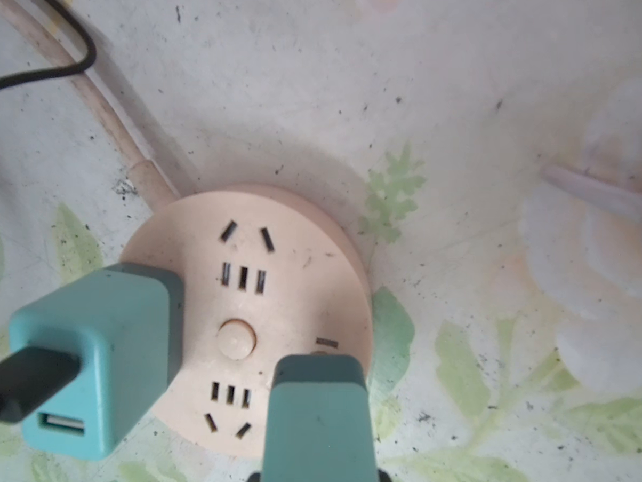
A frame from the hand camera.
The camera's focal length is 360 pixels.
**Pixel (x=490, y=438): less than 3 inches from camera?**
Nope.

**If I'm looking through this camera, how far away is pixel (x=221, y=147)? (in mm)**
146 millimetres.

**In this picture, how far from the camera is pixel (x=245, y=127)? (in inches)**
5.7 inches.

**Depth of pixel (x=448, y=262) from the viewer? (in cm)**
14.5 centimetres.

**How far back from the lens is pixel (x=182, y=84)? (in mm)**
143 millimetres.

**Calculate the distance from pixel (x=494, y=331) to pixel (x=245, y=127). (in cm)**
12.8 centimetres.

